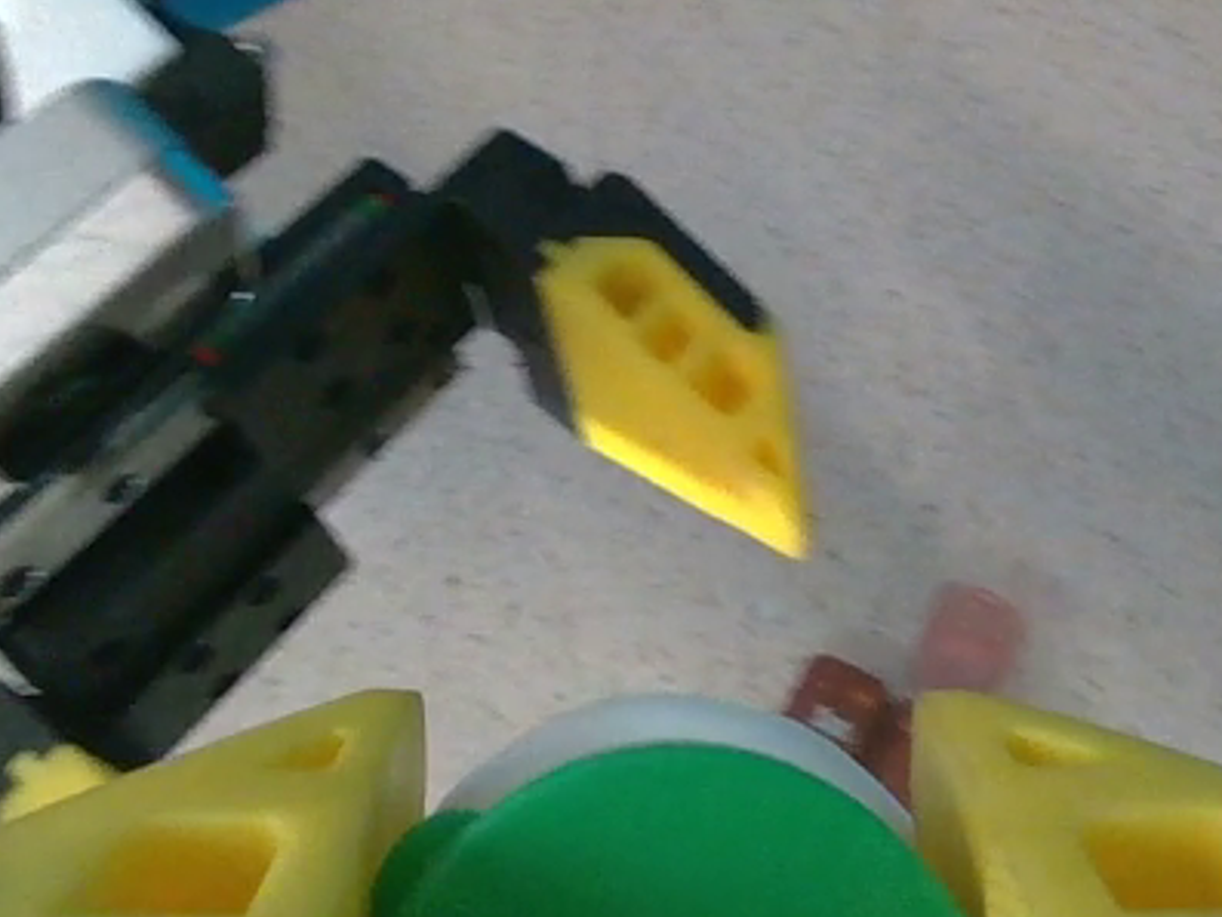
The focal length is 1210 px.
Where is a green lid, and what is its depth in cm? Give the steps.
Location: (663, 884)
Endpoints: (386, 887), (940, 887)
Span in pixels = 940 − 386 = 554 px
Real span ≈ 3.3 cm
Depth = focal length × real span ÷ span in pixels = 1210 × 3.3 ÷ 554 = 7.2 cm
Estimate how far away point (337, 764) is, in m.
0.078
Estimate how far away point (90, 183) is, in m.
0.137
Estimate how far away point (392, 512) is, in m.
0.475
